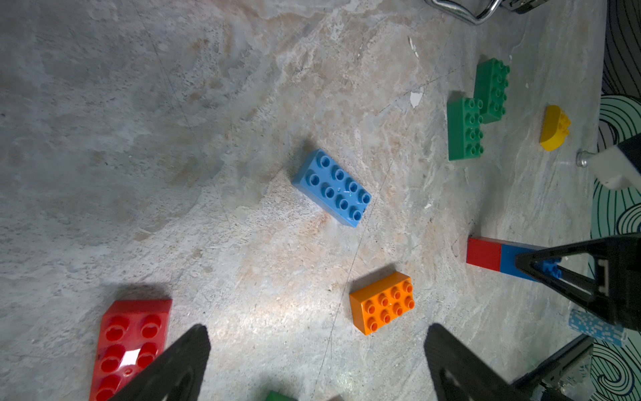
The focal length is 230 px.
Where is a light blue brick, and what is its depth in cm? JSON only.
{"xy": [321, 180], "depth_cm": 17.7}
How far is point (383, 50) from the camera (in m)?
0.22
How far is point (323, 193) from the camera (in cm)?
17.7
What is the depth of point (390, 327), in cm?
24.7
